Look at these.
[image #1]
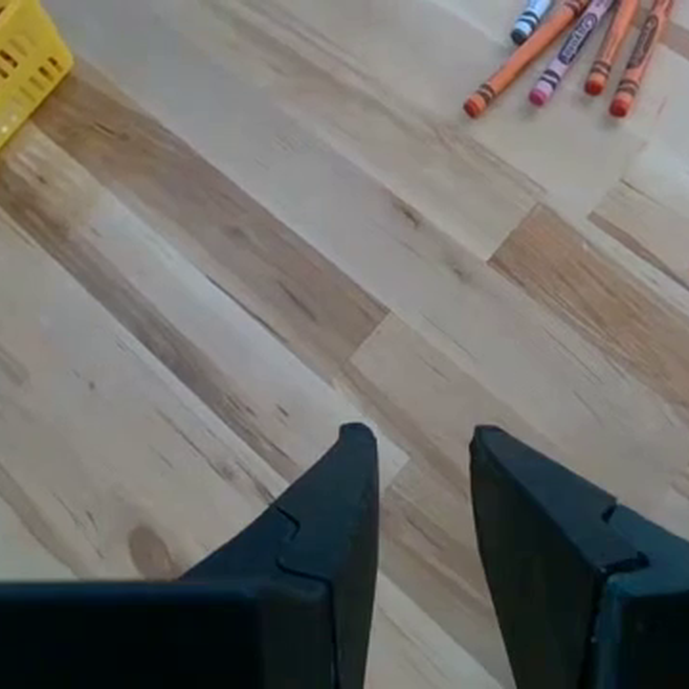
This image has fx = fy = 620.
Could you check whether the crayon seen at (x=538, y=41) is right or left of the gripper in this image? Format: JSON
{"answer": "right"}
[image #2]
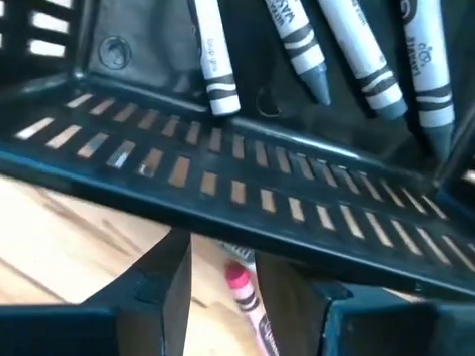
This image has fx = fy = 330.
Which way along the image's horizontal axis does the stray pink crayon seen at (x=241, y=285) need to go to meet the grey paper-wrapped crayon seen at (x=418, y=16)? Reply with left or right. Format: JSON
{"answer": "right"}
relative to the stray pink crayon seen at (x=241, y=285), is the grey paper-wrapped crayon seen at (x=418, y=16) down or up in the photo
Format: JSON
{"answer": "up"}
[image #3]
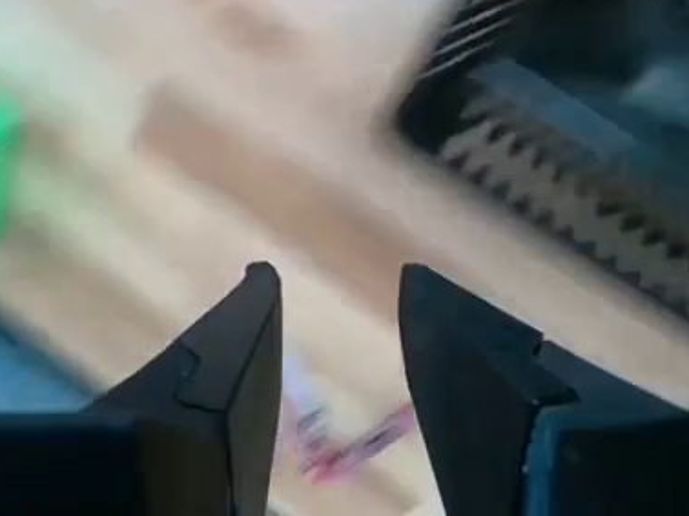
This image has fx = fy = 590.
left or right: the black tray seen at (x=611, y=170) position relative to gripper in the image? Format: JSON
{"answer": "right"}
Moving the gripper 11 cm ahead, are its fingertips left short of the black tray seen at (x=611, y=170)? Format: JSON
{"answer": false}
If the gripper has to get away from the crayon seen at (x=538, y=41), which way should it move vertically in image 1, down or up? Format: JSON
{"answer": "down"}
